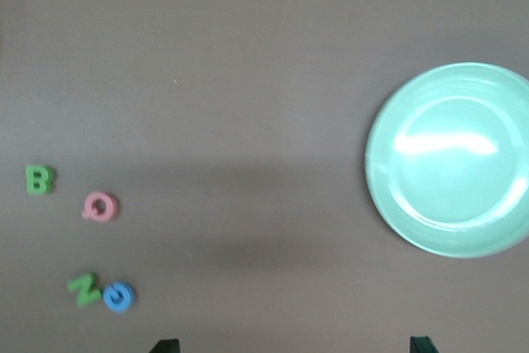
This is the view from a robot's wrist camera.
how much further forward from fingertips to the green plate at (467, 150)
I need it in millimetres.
The green plate at (467, 150) is 255 mm ahead.
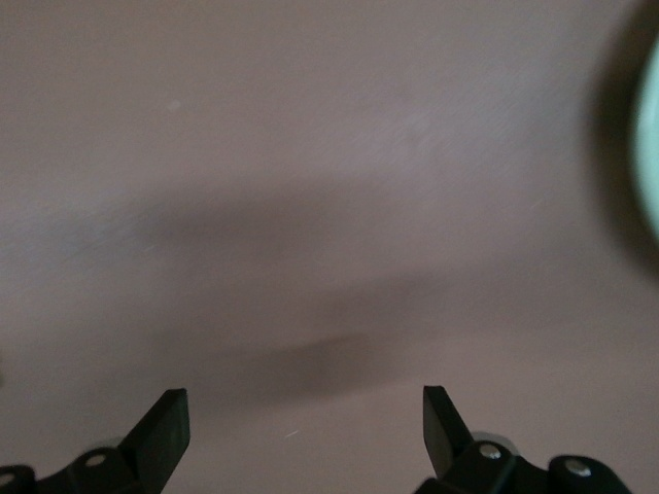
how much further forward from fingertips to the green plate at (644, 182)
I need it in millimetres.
The green plate at (644, 182) is 33 mm ahead.
